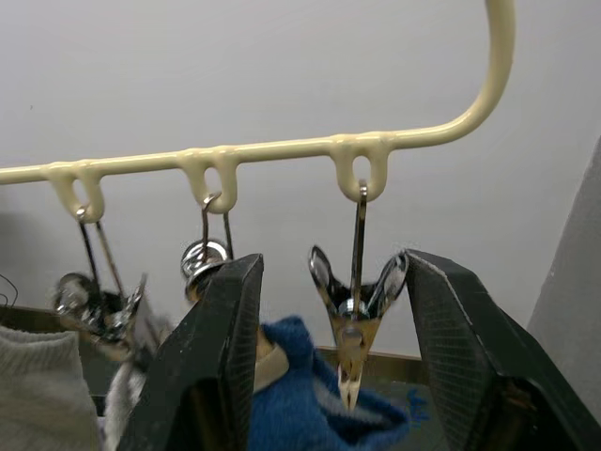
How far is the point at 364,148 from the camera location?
0.141 metres

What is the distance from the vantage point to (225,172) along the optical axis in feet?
0.516

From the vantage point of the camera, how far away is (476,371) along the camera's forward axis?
0.064 meters

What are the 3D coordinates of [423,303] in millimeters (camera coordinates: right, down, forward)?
(30, 20, 90)

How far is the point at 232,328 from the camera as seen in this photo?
6.8 centimetres

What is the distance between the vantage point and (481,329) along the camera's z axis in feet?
0.217

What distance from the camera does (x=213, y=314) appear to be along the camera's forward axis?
0.071 meters

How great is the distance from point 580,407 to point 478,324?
19mm

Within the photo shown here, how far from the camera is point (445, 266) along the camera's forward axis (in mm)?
85

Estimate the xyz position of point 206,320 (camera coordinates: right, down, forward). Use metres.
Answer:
(-0.018, 0.019, 0.070)

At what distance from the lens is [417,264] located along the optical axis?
9.6 cm

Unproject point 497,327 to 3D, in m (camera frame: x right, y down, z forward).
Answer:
(0.036, 0.019, 0.067)

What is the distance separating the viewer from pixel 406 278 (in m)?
0.106
